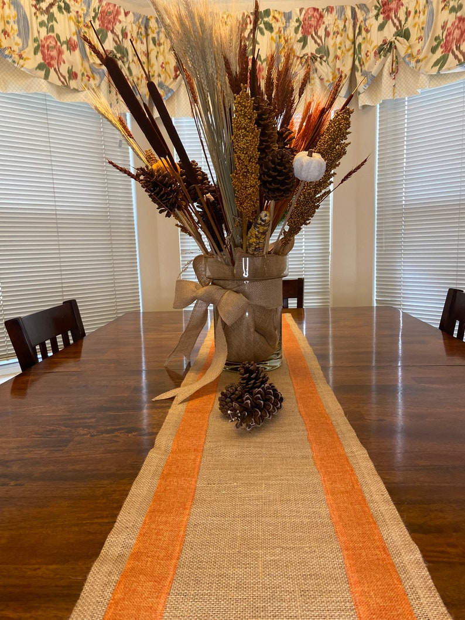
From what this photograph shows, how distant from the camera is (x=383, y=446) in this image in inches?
23.1

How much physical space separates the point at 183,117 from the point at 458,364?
2.47 metres

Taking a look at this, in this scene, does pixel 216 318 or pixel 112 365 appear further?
pixel 112 365

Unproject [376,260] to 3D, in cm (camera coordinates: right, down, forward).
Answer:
(94, -32, 299)

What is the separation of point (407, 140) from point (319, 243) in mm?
809

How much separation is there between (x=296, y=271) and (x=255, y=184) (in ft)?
7.98

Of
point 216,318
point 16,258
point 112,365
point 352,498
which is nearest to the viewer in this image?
point 352,498

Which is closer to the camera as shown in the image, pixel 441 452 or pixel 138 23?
pixel 441 452

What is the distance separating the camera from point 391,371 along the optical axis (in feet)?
3.01

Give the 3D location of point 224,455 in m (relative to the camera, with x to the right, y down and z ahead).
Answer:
(-0.01, 0.18, 0.56)

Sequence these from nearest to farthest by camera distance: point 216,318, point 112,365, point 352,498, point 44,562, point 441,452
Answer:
point 44,562 < point 352,498 < point 441,452 < point 216,318 < point 112,365

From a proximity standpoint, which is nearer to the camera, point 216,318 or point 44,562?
point 44,562

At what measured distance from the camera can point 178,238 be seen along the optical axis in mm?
3061

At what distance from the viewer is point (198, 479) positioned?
505mm

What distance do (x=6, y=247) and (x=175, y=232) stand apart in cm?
104

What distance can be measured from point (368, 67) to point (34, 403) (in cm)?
265

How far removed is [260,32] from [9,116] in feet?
4.93

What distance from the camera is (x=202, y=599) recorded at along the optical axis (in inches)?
13.2

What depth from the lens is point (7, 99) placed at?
2.34 metres

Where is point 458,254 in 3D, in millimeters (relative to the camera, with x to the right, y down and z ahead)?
(1284, -312, 2596)

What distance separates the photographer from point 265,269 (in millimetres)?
862

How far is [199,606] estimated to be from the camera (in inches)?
13.0

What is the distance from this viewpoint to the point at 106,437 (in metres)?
0.64
